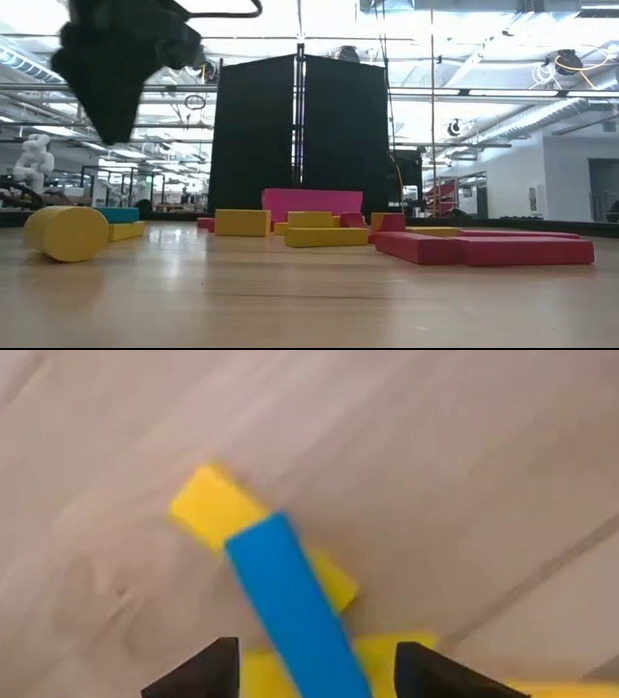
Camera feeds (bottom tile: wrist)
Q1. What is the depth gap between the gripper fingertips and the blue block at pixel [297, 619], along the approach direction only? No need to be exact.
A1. Approximately 7 cm.

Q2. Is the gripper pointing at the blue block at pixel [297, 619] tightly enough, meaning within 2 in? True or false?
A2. True.

